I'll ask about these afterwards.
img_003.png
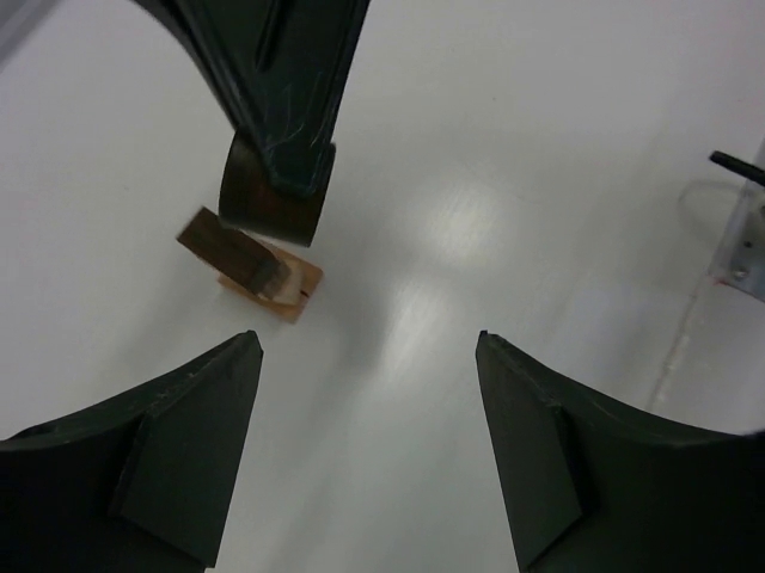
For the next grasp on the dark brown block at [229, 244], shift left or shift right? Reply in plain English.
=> The dark brown block at [229, 244]? left.
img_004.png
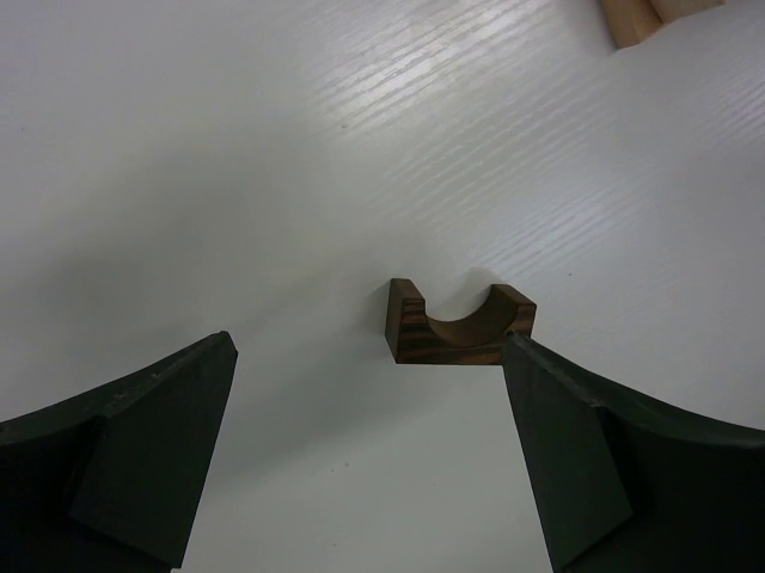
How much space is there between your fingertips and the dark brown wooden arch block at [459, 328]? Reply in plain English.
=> 3.2 inches away.
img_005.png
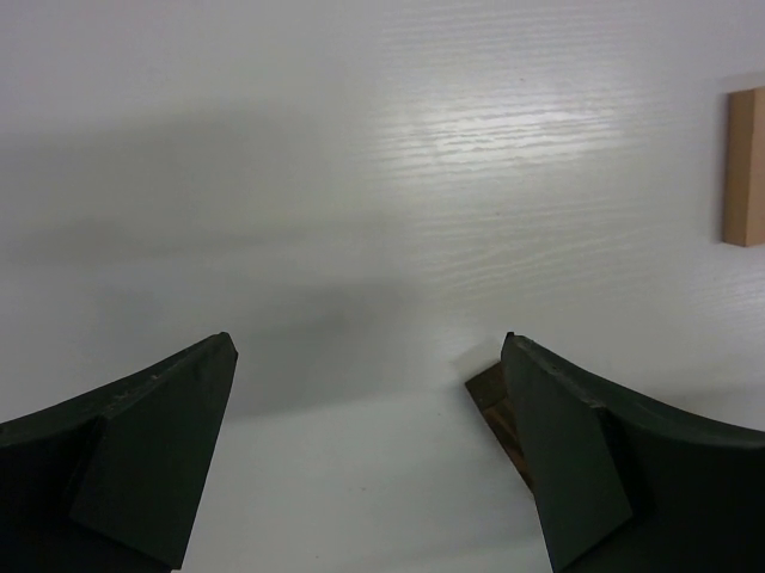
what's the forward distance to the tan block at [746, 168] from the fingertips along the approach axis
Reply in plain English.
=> 4.1 inches in the pointing direction.
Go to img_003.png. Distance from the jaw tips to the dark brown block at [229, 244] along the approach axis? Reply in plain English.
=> 5.5 inches or so.
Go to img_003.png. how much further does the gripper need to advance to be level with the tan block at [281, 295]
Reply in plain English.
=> Roughly 5.8 inches.
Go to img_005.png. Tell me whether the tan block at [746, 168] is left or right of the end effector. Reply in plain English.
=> Confirmed: right.
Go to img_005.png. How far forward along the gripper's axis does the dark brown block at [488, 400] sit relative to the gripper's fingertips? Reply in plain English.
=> Close to 0.9 inches.
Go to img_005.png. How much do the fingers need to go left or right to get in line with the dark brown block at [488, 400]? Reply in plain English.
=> Estimate: 2.2 inches right.
